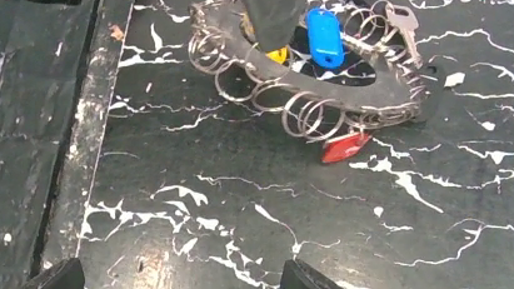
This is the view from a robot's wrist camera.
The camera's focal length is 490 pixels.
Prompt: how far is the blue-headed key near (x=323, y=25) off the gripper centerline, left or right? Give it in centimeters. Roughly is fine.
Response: right 9 centimeters

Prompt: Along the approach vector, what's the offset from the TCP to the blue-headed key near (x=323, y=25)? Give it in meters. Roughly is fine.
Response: 0.21 meters

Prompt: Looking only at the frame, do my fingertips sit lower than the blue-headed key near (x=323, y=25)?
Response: yes

